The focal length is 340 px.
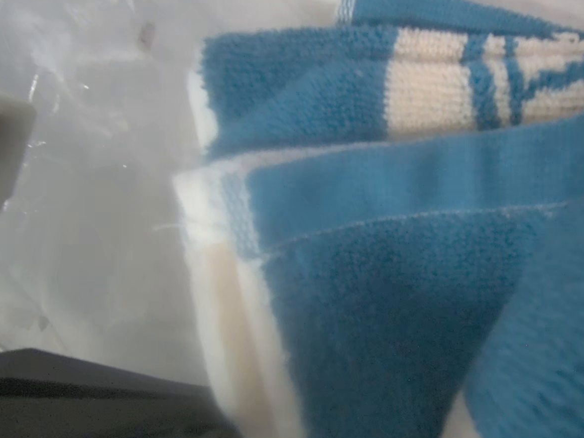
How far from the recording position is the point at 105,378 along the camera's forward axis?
0.374ft

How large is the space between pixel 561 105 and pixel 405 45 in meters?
0.040

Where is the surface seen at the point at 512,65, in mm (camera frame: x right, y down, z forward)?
(53, -35, 75)

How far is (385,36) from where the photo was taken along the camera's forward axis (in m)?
0.083

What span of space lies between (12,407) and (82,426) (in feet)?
0.054

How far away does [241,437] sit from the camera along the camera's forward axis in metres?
0.101

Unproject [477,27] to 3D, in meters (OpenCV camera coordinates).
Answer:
(0.047, -0.045, 0.081)

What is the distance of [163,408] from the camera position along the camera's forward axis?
11.1 cm

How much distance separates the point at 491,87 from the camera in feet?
0.251

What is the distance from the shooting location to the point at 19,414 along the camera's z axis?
9.7cm

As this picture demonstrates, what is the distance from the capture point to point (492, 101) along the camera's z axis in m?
0.077

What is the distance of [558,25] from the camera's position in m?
0.077

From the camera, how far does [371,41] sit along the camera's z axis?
0.084 metres

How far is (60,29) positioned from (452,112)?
0.169 m

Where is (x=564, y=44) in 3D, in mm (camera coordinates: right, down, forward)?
(67, -40, 75)
